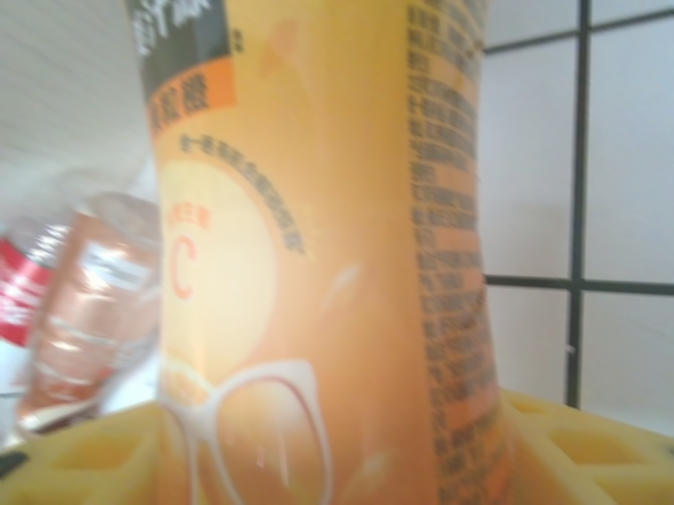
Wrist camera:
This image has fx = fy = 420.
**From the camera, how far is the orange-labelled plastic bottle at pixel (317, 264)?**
2.0 inches.

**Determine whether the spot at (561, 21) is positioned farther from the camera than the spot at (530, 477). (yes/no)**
Yes.

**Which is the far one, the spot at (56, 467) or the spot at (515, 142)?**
The spot at (515, 142).

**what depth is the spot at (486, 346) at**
2.6 inches.

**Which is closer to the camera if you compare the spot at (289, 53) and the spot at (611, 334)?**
The spot at (289, 53).

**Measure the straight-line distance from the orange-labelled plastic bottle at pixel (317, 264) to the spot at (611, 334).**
5.0 inches.

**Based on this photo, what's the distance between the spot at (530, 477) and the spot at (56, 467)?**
2.8 inches.

